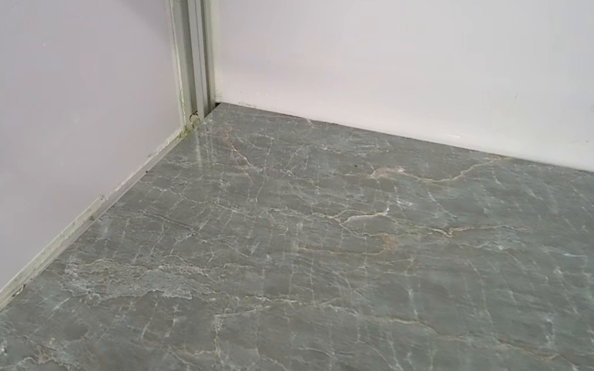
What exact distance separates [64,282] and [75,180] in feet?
0.388

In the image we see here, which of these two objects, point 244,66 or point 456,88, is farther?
point 244,66

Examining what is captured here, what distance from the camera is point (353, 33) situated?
432mm

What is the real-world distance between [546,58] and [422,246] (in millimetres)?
212

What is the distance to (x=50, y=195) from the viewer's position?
0.311 meters

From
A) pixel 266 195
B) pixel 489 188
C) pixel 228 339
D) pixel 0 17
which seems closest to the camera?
pixel 228 339

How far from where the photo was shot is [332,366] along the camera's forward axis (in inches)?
8.70

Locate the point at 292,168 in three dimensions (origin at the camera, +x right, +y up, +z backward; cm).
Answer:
(-0.7, 1.3, -37.8)

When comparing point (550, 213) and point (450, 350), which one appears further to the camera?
point (550, 213)

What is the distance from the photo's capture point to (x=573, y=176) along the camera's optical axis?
391 mm

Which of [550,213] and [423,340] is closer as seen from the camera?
[423,340]

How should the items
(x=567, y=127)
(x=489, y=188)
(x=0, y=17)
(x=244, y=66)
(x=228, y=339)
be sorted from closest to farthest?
1. (x=228, y=339)
2. (x=0, y=17)
3. (x=489, y=188)
4. (x=567, y=127)
5. (x=244, y=66)

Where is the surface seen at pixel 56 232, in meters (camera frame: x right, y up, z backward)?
(-0.215, -0.038, -0.321)

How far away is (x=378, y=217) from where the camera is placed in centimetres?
33.0

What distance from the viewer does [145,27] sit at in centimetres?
39.1

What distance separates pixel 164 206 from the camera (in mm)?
321

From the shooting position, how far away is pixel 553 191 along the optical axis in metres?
0.372

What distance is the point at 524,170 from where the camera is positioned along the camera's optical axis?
0.396 meters

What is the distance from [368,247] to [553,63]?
0.241 meters

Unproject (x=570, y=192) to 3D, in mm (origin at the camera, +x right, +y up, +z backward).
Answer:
(225, -8, -373)

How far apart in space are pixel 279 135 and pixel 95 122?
0.601 feet

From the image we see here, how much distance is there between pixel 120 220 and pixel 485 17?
1.174 feet

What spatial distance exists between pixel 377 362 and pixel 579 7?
0.326 meters
